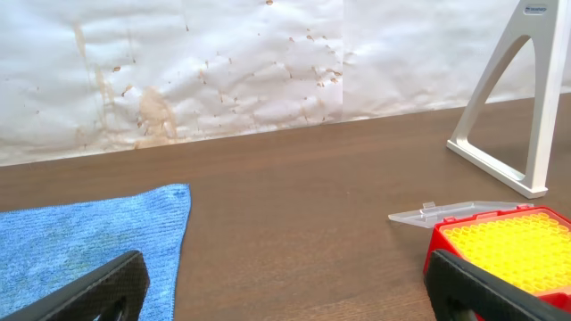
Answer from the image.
State the lateral offset of the blue cloth located at (60, 240) with respect to the gripper tips. Report lengths in centimeters.
Measured left/right from the fingertips, the blue cloth located at (60, 240) sits 28.6 cm to the left.

how far ahead of the gripper tips is the blue cloth located at (60, 240) along its axis
Report lengths in centimeters.
For the fingertips to be even with the blue cloth located at (60, 240), the arm must advance 18.7 cm.

